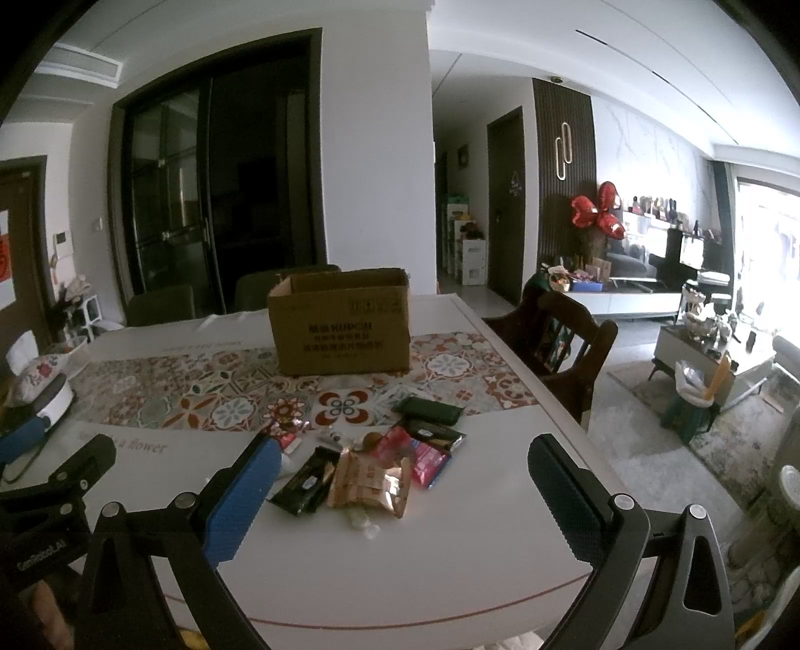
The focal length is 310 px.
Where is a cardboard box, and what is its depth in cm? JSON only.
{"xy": [334, 323], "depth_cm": 47.7}
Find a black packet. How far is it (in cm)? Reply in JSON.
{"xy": [306, 488], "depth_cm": 27.4}
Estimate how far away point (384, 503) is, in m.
0.26
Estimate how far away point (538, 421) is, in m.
0.39
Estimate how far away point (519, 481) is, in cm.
29.8
